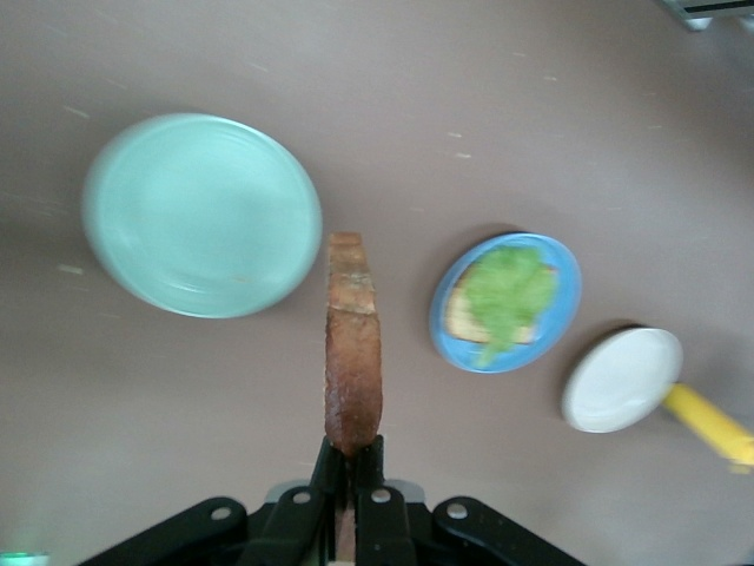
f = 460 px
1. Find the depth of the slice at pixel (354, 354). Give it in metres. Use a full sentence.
The slice at pixel (354, 354) sits 0.138m from the camera.
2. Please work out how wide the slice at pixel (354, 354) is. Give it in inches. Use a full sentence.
Width-wise, the slice at pixel (354, 354) comes in at 0.7in.
